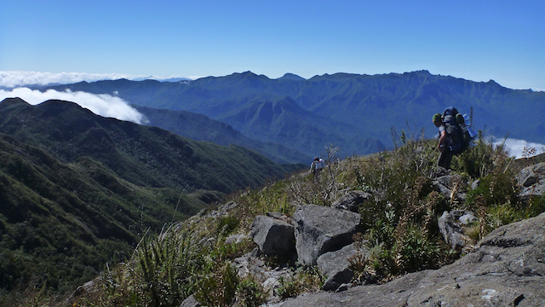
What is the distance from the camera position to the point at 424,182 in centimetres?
574

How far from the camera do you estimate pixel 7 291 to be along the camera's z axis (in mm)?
57812

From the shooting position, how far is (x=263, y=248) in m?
5.65

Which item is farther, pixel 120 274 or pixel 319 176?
pixel 319 176

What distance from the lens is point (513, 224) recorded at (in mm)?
3605

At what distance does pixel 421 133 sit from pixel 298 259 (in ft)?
17.2

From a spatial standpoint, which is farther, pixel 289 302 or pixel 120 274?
pixel 120 274

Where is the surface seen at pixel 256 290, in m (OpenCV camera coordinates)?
(-0.21, 1.80, 4.36)

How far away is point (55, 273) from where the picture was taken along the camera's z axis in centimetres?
6531

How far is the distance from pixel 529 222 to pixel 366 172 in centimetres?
402

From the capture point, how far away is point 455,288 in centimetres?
275

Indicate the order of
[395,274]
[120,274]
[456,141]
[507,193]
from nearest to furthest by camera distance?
[395,274] < [507,193] < [120,274] < [456,141]

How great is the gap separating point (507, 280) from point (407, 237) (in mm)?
1328

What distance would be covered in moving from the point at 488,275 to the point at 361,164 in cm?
938

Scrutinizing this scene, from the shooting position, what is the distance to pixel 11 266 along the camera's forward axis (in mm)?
67500

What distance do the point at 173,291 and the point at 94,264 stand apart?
81116 mm

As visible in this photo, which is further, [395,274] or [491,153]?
[491,153]

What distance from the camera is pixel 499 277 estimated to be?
289 centimetres

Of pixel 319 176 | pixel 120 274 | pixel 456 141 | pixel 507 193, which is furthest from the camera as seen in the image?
pixel 319 176

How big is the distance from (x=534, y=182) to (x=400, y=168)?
8.92 ft

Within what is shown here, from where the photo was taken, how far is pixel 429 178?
6.22 m

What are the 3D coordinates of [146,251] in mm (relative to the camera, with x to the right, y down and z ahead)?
(-1859, 1446, 4875)

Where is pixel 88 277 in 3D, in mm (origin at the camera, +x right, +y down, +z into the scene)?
(-6848, 4602, 12320)
